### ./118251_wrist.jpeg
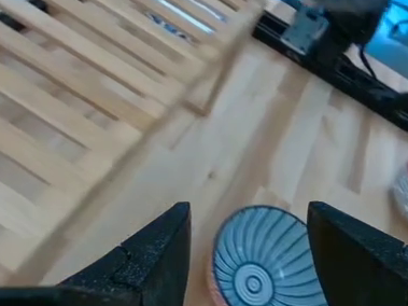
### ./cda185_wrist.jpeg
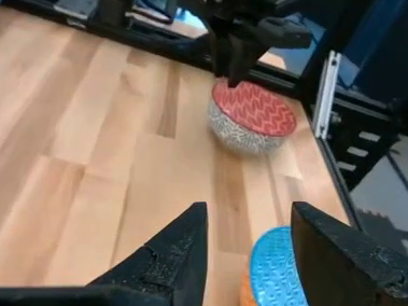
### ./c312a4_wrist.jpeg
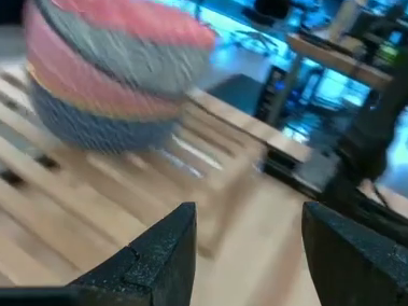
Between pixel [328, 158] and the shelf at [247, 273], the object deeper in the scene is pixel [328, 158].
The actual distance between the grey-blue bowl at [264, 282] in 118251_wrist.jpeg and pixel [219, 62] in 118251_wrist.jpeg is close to 9 in.
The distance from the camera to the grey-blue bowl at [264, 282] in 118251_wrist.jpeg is 13 in.
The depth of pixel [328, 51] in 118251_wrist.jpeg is 24 in.
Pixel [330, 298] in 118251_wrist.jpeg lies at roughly 3 in from the camera.
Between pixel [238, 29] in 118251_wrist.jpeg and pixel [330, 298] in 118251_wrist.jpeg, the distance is 10 in.
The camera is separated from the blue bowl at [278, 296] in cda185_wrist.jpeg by 10 in.
